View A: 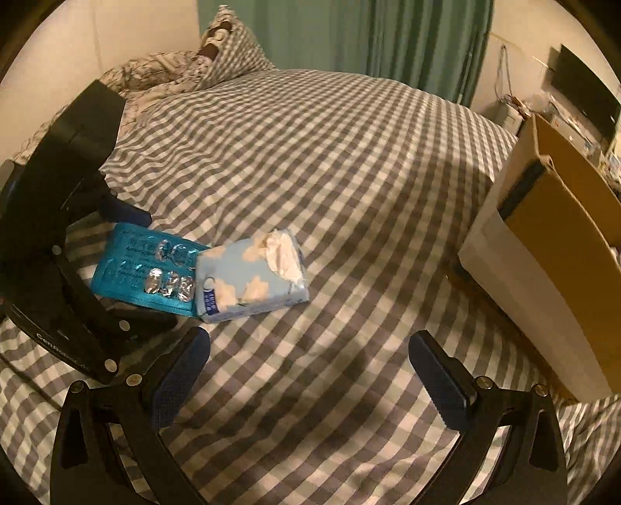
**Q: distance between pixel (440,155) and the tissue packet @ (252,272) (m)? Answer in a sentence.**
The straight-line distance between pixel (440,155) and the tissue packet @ (252,272) is 0.246 metres.

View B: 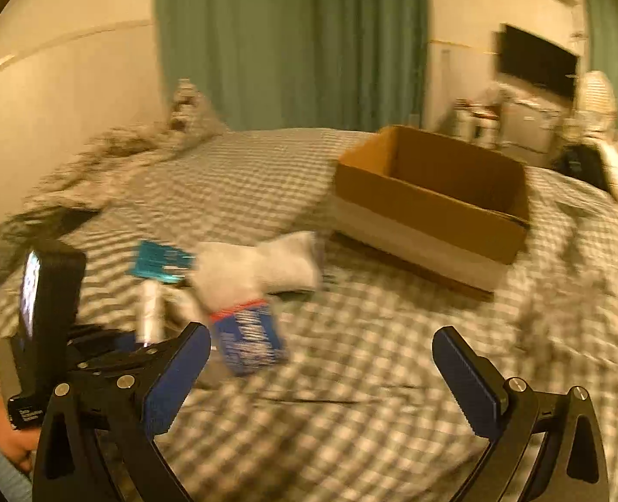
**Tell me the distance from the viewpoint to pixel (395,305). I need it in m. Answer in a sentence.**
Relative to the camera, pixel (395,305) sits at a depth of 0.257 metres.

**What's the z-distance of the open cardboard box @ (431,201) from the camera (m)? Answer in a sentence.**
The estimated depth of the open cardboard box @ (431,201) from the camera is 0.215 metres.

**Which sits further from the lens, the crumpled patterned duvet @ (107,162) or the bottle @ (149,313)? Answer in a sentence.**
Between the bottle @ (149,313) and the crumpled patterned duvet @ (107,162), the greater distance from the camera belongs to the crumpled patterned duvet.

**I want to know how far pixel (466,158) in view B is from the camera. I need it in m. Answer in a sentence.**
The photo places pixel (466,158) in view B at a depth of 0.321 metres.

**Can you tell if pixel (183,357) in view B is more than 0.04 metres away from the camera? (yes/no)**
Yes.

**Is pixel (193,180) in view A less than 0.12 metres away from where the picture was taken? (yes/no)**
No.

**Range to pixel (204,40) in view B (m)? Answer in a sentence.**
Looking through the camera, pixel (204,40) in view B is about 0.837 metres away.

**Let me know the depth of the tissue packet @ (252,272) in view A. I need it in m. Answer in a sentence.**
The z-distance from the camera to the tissue packet @ (252,272) in view A is 0.145 metres.

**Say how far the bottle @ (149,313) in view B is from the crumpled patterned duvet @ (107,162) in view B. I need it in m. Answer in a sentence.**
A straight line from the bottle @ (149,313) in view B to the crumpled patterned duvet @ (107,162) in view B would be 0.659 metres long.

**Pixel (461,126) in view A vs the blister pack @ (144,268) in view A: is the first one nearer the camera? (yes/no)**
No.

